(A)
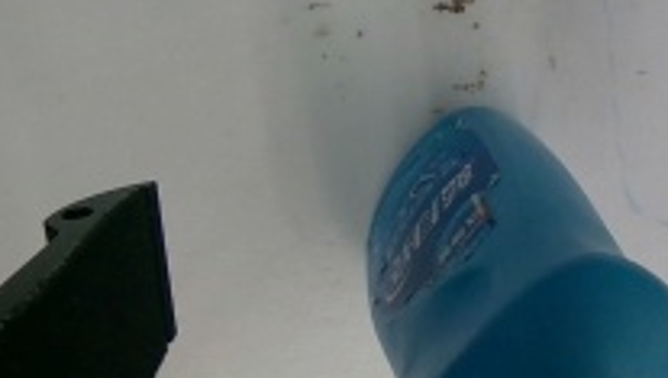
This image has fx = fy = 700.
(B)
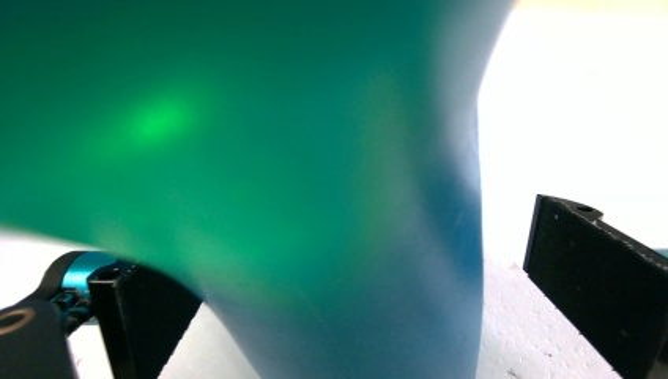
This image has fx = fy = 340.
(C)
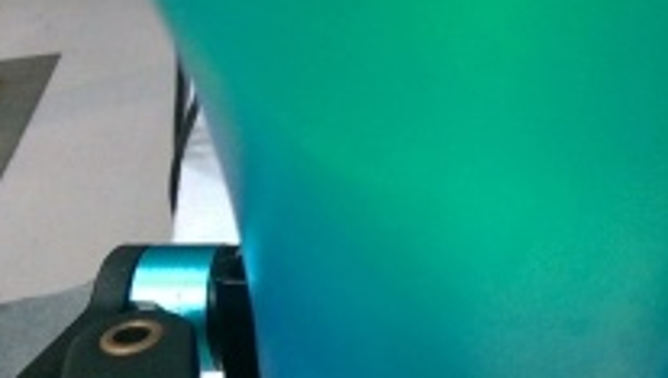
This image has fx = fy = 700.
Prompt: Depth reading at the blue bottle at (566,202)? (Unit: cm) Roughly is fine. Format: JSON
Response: {"result_cm": 5}

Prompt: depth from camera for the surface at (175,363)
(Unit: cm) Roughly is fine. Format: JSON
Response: {"result_cm": 7}

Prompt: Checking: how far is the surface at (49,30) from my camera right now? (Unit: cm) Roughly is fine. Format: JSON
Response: {"result_cm": 201}

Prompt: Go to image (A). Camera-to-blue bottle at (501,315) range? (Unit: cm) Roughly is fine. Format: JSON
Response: {"result_cm": 14}

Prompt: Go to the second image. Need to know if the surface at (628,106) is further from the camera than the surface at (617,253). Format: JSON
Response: {"result": true}

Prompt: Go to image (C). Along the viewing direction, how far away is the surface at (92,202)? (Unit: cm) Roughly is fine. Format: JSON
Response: {"result_cm": 148}

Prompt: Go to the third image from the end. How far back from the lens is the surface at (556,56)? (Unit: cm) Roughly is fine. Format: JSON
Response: {"result_cm": 28}

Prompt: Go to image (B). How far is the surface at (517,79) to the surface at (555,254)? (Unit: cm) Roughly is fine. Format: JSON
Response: {"result_cm": 18}

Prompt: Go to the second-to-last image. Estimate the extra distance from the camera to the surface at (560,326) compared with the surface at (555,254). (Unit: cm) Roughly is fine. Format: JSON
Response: {"result_cm": 4}

